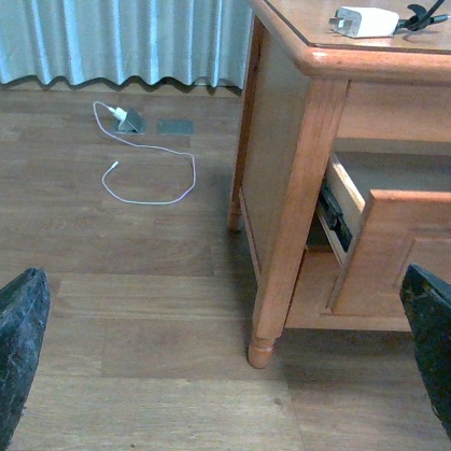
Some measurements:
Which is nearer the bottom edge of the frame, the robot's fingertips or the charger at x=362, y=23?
the robot's fingertips
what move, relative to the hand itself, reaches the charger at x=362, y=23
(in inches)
right by 6.5 inches, up by 0.5 inches, forward by 13.8 inches
